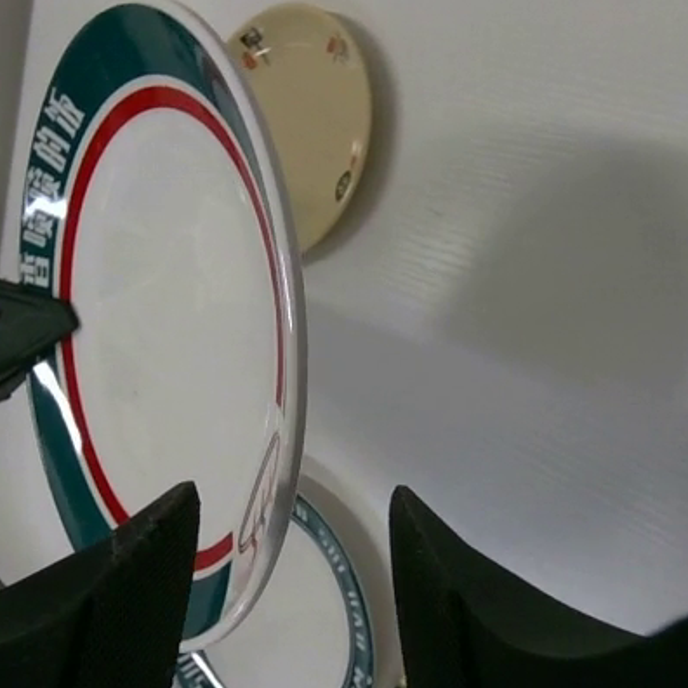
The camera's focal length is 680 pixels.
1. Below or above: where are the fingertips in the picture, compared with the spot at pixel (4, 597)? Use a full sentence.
In the picture, the fingertips are above the spot at pixel (4, 597).
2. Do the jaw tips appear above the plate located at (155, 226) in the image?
No.
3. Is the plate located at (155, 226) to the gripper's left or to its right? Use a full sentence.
The lateral correction needed for the plate located at (155, 226) is to the left.
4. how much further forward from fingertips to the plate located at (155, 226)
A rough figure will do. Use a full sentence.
To be level with the plate located at (155, 226), the gripper must still advance 0.12 meters.
